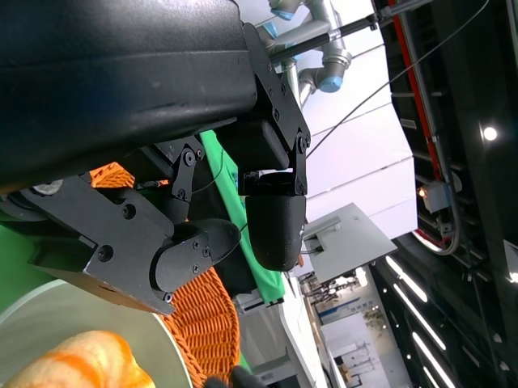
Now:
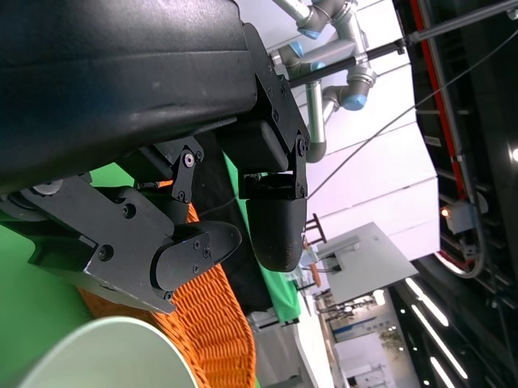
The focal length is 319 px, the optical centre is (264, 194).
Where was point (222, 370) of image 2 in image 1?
[206, 345]
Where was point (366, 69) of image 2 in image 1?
[341, 51]
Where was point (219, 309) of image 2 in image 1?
[201, 287]
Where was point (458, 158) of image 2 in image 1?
[433, 139]
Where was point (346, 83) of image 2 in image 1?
[321, 65]
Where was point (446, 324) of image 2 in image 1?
[425, 300]
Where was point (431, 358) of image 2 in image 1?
[413, 333]
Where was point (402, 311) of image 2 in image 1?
[384, 290]
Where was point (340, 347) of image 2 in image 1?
[326, 329]
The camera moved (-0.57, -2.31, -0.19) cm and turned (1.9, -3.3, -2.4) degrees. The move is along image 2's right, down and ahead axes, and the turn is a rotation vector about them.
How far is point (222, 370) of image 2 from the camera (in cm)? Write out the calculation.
Match in image 1: (206, 345)
Lens distortion: small
Without the rotation = (206, 345) rotated by (-1.9, 3.3, 2.4) degrees = (218, 354)
Disparity in y = 354 − 370 = -16 px
Pixels from centre = 354 − 194 = 160 px
Depth = (focal length × move down − pixels from centre × move ahead) ÷ disparity = (319 × (-2.31) − 160 × (-0.19)) ÷ (-16) = (-736.89 − (-30.4)) ÷ (-16) = -706.49 ÷ (-16) = 44.2 cm
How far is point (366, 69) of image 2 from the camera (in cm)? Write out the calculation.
Match in image 1: (341, 51)
Lens distortion: small
Without the rotation = (341, 51) rotated by (-1.9, 3.3, 2.4) degrees = (365, 65)
Disparity in y = 65 − 69 = -4 px, too small to triangulate
Depth by eye ≈ 152.5 cm
